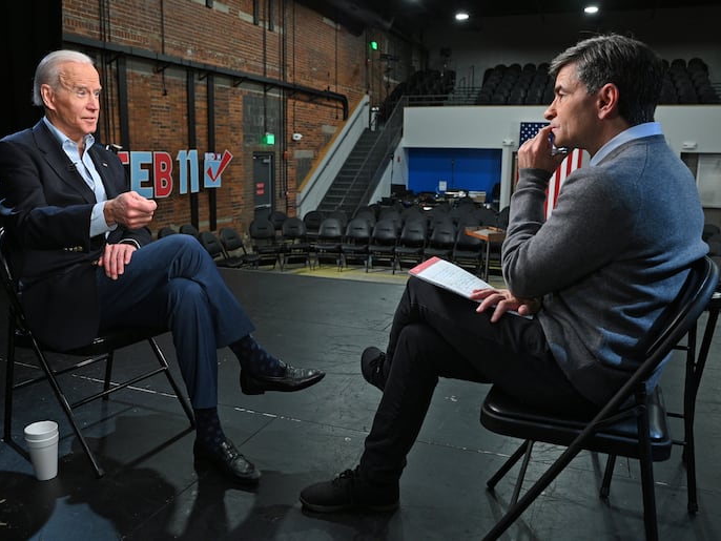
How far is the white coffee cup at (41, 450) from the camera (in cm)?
195.5
